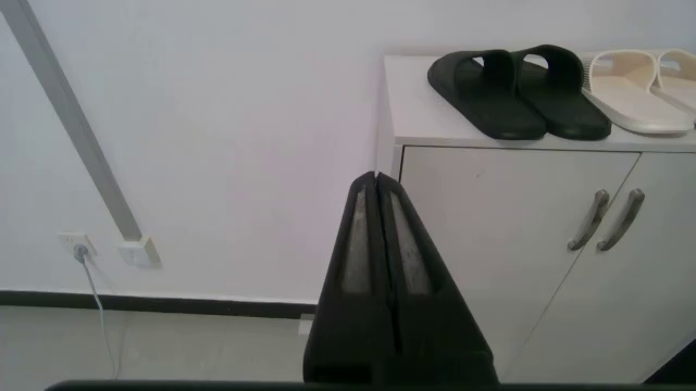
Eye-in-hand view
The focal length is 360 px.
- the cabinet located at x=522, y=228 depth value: 37.9 centimetres
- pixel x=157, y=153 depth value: 61.8 centimetres
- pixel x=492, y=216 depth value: 36.8 centimetres
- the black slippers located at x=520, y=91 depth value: 36.9 centimetres
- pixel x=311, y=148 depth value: 60.5 centimetres
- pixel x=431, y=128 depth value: 32.0 centimetres
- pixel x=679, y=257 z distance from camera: 41.0 centimetres
